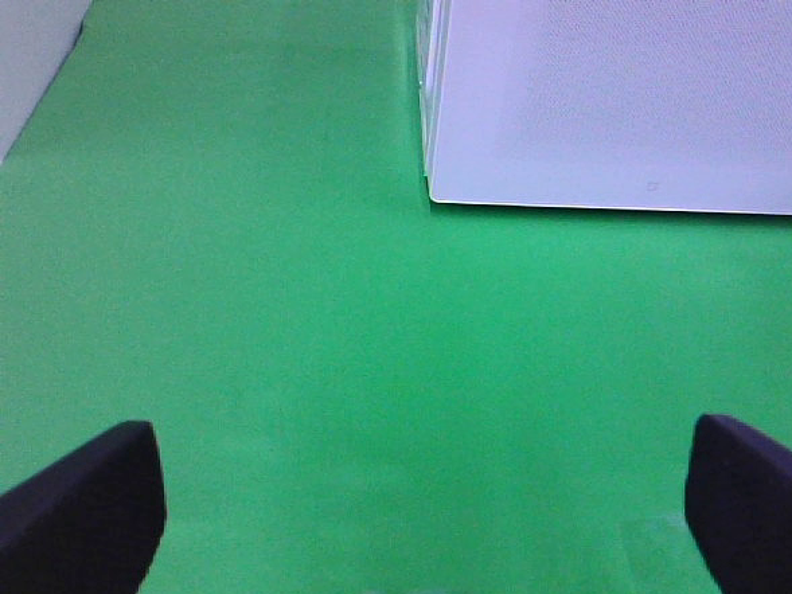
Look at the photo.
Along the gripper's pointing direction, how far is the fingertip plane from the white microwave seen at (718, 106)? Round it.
37 centimeters
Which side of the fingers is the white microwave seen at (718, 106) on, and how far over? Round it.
20 centimeters to the right
